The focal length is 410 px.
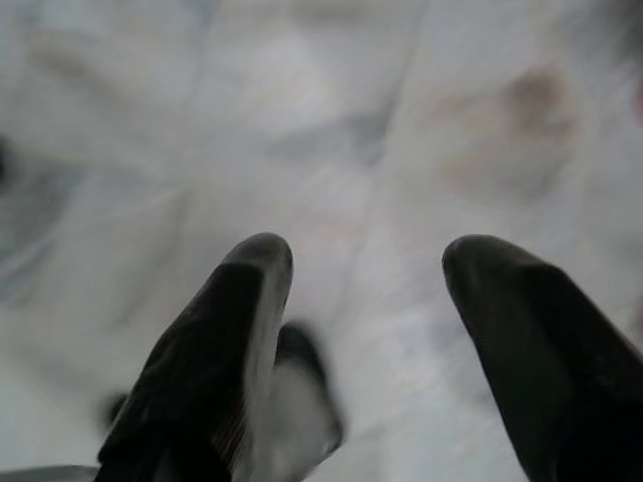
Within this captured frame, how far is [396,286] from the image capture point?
60.6cm

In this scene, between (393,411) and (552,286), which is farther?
(393,411)

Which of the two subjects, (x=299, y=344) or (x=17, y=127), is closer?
(x=299, y=344)

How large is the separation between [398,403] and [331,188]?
336 mm

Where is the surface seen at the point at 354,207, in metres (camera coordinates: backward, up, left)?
(-0.610, 0.041, -0.047)

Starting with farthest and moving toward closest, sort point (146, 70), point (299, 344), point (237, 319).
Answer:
point (146, 70)
point (299, 344)
point (237, 319)

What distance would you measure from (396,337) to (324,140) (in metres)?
0.318

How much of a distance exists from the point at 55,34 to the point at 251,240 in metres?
1.018

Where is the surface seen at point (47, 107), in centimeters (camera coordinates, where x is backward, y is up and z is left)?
(-84.3, 26.5, 57.8)

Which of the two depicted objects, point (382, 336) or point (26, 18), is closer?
point (382, 336)

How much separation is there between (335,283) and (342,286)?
11 millimetres

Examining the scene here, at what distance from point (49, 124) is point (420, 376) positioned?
0.875 metres

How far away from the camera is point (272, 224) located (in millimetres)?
610

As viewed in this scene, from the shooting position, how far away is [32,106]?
84.5 cm

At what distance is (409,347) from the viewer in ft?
1.975

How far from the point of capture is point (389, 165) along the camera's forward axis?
0.613 meters

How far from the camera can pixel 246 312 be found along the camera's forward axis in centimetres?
6.5

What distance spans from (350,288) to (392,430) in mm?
219

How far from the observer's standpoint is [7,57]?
0.852 meters

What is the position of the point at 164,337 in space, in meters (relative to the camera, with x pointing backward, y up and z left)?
(-0.065, -0.017, 0.026)

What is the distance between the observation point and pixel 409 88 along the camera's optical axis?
0.626m

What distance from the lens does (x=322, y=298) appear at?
1.987 feet

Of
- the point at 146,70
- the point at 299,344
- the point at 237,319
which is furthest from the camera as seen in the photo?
the point at 146,70
